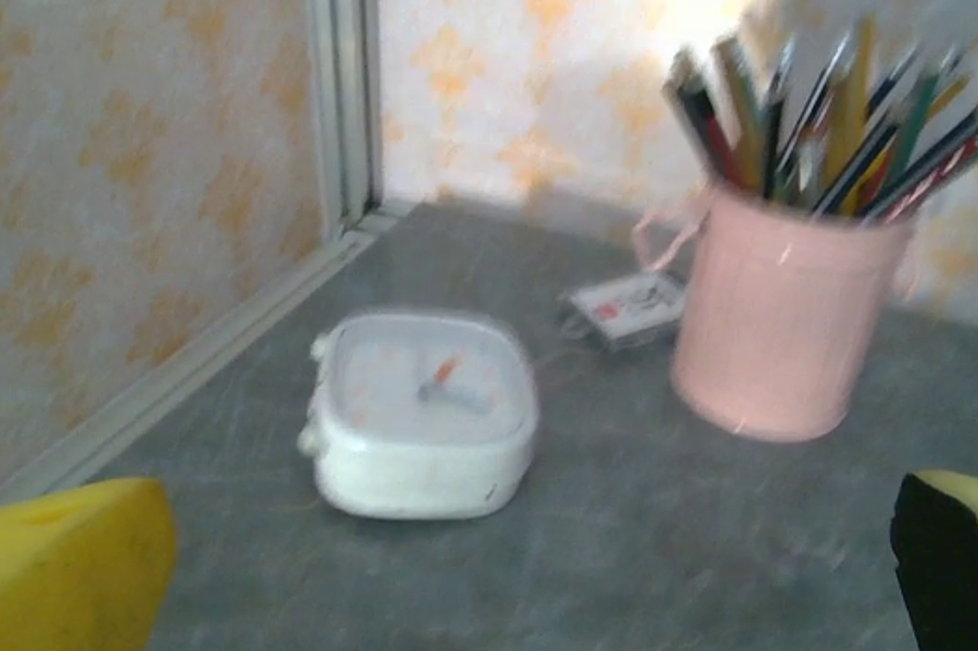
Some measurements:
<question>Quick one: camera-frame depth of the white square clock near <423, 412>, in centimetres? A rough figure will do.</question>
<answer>I'd estimate 30 centimetres.</answer>
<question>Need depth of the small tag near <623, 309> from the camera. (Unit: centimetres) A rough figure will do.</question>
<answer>42 centimetres.</answer>
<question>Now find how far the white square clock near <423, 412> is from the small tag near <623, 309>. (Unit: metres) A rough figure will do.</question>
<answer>Best guess: 0.16 metres.</answer>
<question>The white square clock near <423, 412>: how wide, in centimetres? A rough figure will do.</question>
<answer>Best guess: 9 centimetres.</answer>
